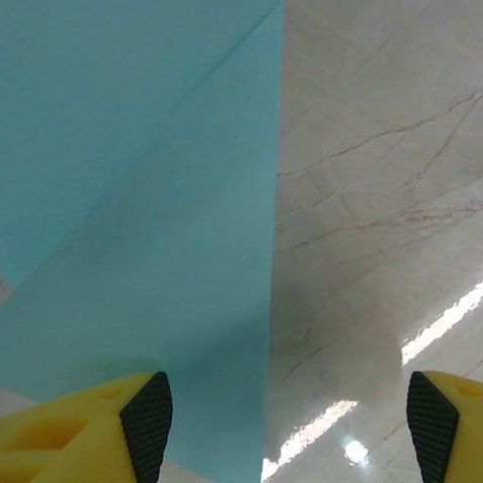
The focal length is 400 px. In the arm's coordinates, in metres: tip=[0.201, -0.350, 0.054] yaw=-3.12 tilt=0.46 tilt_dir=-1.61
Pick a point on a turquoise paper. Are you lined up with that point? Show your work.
Turquoise paper: pixel (153, 282)
Where the gripper would land: (284, 351)
Gap right in the picture ≈ -0.043 m
Gap up in the picture ≈ 0.023 m
Picture right, in the arm's axes = (cos(yaw), sin(yaw)) = (cos(-3.12), sin(-3.12)) = (-1.000, -0.022)
Picture up, in the arm's axes = (-sin(yaw), cos(yaw)) = (0.022, -1.000)
Move = gap right × picture right + gap up × picture up = -0.043 × (-1.000, -0.022) + 0.023 × (0.022, -1.000) = (0.044, -0.022) m
Goal = tip + move = (0.201, -0.350) + (0.044, -0.022) = (0.245, -0.372) m
Distance to move = √(0.044² + (-0.022)²) = 0.049 m
Lined up (within 0.02 m)? 0.049 ≥ 0.02, so no
